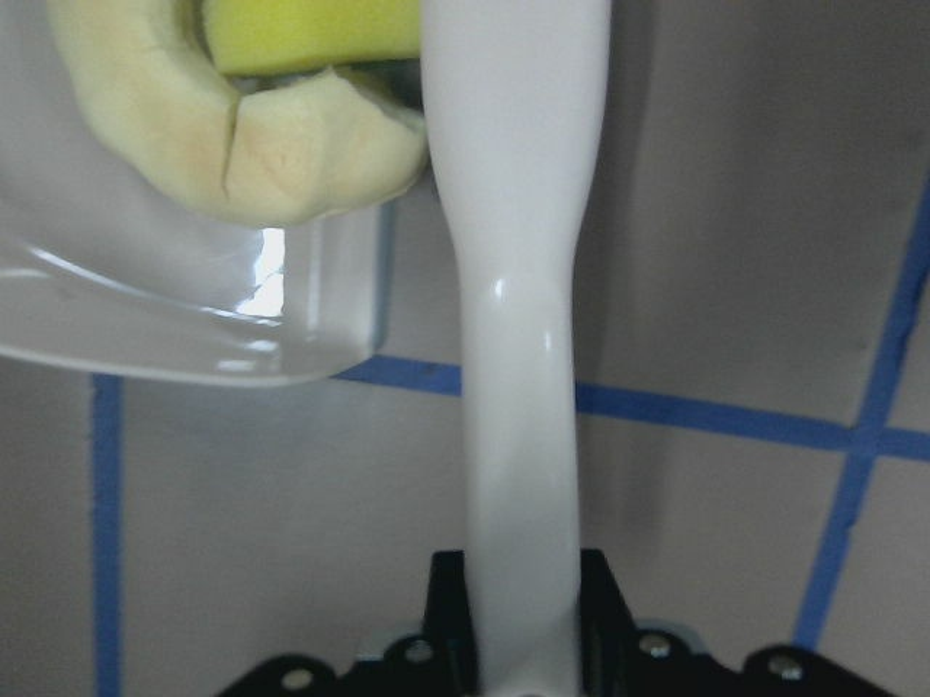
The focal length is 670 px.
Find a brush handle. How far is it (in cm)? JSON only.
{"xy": [515, 68], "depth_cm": 13.2}
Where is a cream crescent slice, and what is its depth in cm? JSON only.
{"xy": [301, 151], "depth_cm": 16.1}
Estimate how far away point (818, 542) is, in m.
0.224
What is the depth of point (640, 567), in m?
0.226
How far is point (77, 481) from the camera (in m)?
0.220
